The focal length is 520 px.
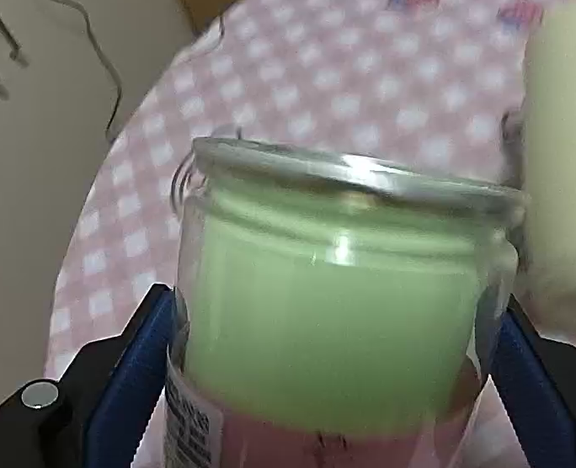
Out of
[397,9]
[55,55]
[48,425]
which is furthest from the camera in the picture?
[55,55]

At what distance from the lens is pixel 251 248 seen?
3.28 inches

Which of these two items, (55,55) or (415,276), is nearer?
(415,276)

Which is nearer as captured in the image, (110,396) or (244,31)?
(110,396)

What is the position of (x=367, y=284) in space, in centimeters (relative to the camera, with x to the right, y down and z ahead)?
(1.2, 0.8, 7.9)

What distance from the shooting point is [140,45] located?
101.2cm

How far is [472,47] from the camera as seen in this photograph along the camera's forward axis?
0.252m

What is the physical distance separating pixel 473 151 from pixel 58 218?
2.659 feet

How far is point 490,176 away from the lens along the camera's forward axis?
212mm

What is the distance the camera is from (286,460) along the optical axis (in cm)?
8.5

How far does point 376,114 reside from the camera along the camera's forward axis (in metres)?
0.245

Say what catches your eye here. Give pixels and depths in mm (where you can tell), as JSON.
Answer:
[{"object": "pink checked tablecloth", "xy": [310, 33], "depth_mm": 288}, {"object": "clear cup", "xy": [326, 329]}]

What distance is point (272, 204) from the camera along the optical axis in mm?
83

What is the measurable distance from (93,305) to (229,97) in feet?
0.435

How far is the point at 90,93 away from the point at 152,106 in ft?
2.285

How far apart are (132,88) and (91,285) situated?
87.6cm

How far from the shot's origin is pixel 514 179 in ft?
0.683

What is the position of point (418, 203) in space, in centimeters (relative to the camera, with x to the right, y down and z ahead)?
(2.0, -0.5, 8.0)
